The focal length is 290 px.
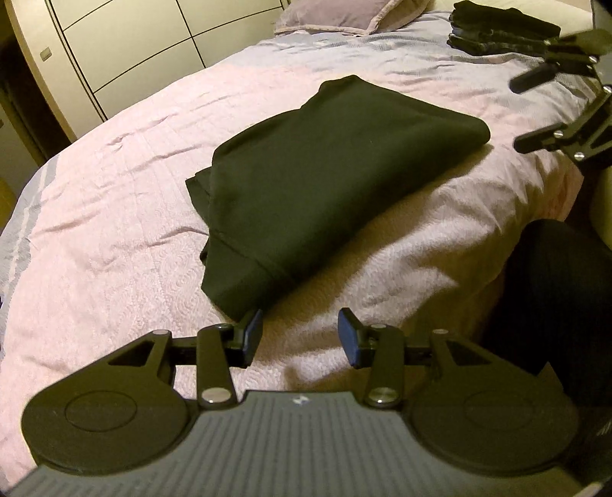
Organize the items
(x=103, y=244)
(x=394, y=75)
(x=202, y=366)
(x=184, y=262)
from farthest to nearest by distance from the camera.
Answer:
(x=394, y=75)
(x=103, y=244)
(x=184, y=262)
(x=202, y=366)

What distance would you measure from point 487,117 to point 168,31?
220.5 centimetres

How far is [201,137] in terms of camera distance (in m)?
0.507

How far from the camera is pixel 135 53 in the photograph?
1474 mm

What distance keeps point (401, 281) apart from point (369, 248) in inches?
1.49

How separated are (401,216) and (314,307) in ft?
0.365

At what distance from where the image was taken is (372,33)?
0.836 m

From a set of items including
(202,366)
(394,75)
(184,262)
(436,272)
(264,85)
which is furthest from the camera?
(264,85)

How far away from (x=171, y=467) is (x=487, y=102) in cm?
54.3

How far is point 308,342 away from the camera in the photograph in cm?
19.0

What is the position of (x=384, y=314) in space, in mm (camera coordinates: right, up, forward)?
(63, -50, 198)

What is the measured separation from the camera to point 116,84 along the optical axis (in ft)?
4.993

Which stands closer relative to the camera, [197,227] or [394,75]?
[197,227]

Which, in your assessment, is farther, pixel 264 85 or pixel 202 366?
pixel 264 85

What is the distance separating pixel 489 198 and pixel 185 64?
226.0 cm

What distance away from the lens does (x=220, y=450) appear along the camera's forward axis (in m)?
0.043

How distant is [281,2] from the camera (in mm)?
1681

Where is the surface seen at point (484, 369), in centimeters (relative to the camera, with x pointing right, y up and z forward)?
(5.1, -3.4, 6.1)

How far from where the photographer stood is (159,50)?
5.111 ft

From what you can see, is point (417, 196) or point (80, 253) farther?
point (80, 253)

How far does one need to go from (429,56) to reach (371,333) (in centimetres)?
74.1

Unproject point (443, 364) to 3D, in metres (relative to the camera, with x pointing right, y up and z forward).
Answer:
(0.041, -0.033, 0.068)

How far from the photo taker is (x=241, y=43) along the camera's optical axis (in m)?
1.822
